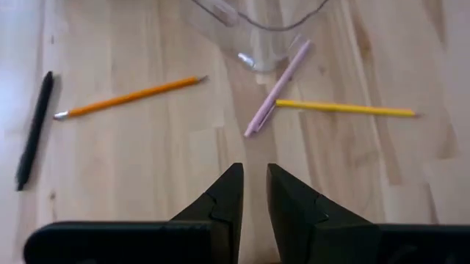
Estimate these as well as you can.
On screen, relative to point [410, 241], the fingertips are higher.
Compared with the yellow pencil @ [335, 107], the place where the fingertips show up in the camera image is lower.
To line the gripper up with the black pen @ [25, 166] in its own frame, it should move 10.0 inches left and 2.8 inches down.
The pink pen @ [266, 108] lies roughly 7.2 inches from the fingertips.
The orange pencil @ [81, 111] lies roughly 10.6 inches from the fingertips.
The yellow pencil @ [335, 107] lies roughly 8.2 inches from the fingertips.
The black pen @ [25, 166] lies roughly 11.9 inches from the fingertips.
